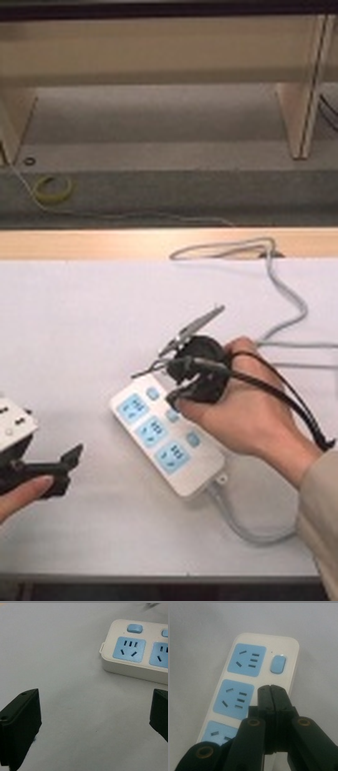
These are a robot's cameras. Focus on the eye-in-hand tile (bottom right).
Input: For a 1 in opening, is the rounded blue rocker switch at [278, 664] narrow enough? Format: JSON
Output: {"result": true}
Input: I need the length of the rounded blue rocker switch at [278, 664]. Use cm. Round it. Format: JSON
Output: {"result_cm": 2}
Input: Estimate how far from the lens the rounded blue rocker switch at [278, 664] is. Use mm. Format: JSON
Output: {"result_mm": 145}
